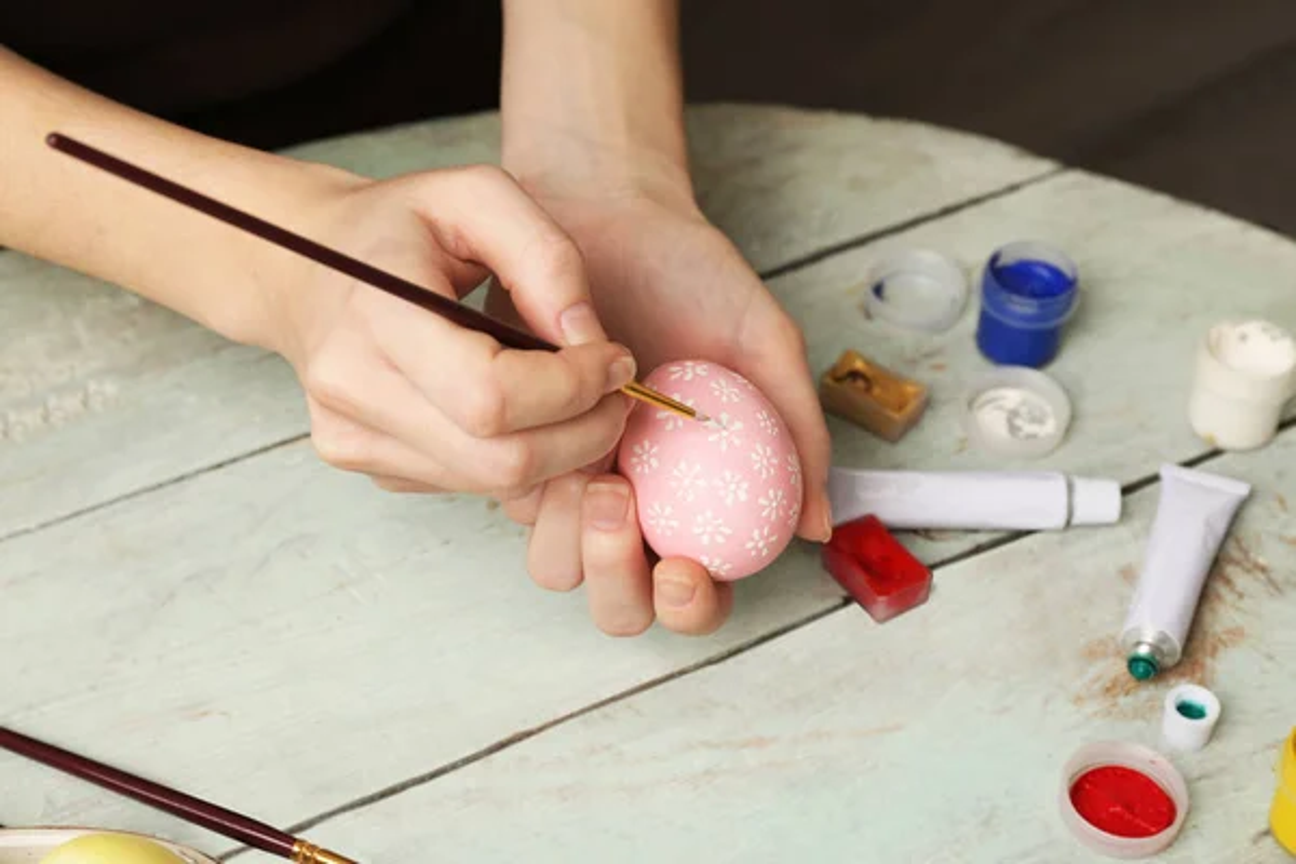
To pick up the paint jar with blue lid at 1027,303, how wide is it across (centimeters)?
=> Approx. 2.7 cm
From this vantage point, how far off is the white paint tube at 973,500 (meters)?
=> Approx. 0.665 m
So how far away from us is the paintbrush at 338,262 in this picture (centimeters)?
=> Approx. 53.8 cm
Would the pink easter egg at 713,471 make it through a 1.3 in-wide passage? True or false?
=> False
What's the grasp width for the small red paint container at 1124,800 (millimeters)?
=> Approx. 33 mm
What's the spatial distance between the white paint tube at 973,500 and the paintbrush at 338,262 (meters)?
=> Approx. 0.214 m
